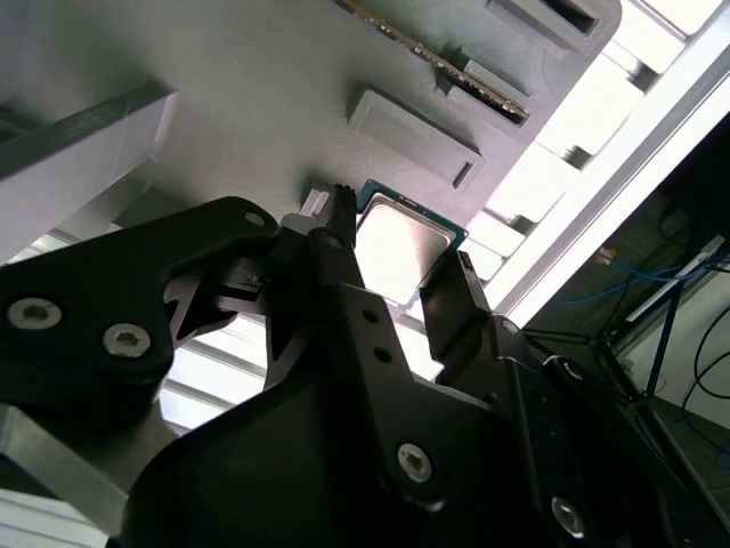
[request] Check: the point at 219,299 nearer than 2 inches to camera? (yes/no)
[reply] no
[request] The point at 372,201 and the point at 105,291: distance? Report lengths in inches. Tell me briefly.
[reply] Roughly 3.3 inches in a straight line.
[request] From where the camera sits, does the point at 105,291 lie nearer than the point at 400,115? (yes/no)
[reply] yes
